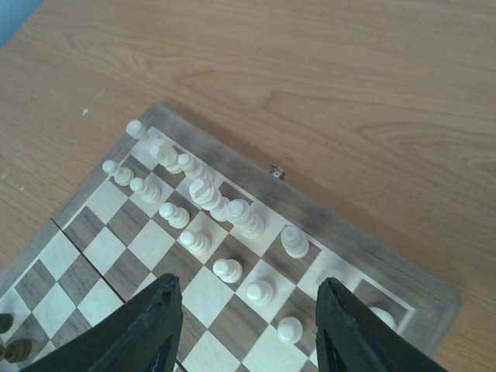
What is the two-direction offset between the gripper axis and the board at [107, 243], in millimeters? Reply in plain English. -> The sideways and vertical offset from the gripper's axis to the board at [107, 243] is 118 mm to the left and 84 mm down.
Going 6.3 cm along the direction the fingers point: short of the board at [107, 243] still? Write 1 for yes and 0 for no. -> 1
